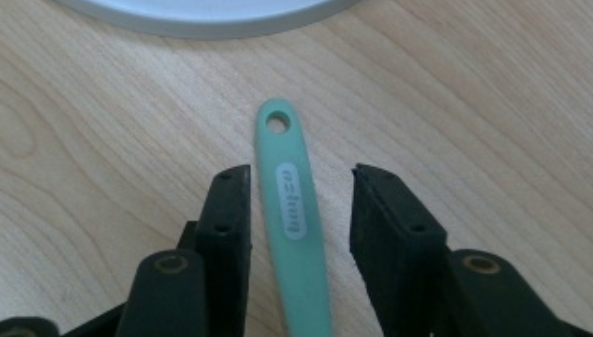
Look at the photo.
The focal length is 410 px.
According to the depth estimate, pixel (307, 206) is 13.6 cm from the camera.
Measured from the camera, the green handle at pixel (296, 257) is 13.3 cm away.
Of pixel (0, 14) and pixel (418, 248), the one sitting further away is pixel (0, 14).
